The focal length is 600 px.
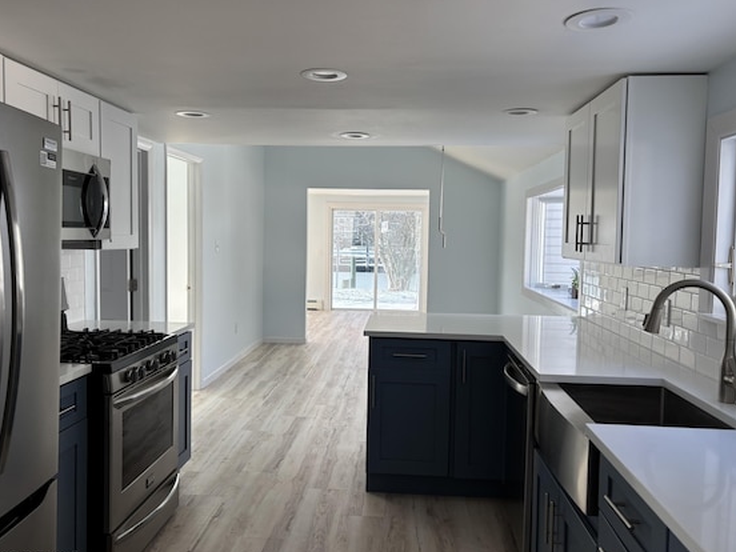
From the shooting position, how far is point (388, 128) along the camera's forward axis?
377 cm

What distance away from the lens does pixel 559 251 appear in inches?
221

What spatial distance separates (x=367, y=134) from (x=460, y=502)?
7.64 feet

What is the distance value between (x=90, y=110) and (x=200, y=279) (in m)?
2.75

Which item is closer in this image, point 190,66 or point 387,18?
point 387,18

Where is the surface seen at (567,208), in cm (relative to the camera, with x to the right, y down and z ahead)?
(108, -37, 328)

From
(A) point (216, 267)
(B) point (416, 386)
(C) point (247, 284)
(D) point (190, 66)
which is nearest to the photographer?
(D) point (190, 66)

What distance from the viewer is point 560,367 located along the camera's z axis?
8.02 ft

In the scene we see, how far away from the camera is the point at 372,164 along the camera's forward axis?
25.8ft

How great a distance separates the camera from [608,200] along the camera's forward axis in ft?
8.63

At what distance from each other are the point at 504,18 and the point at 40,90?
1.90m

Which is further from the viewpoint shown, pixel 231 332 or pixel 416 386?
pixel 231 332

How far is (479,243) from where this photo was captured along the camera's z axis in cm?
798

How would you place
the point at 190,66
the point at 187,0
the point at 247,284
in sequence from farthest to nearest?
the point at 247,284, the point at 190,66, the point at 187,0

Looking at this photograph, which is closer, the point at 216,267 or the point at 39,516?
the point at 39,516

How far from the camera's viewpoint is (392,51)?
2178 mm

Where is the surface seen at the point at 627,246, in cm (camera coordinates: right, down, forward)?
(107, -12, 249)

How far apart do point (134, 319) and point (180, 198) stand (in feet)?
5.02

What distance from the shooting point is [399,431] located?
3306 millimetres

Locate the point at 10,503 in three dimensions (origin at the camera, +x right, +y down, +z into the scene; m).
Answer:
(-1.04, 0.66, 1.73)

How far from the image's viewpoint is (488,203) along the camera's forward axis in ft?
26.0

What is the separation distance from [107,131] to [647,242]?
264 centimetres

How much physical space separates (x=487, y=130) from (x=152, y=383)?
247 cm
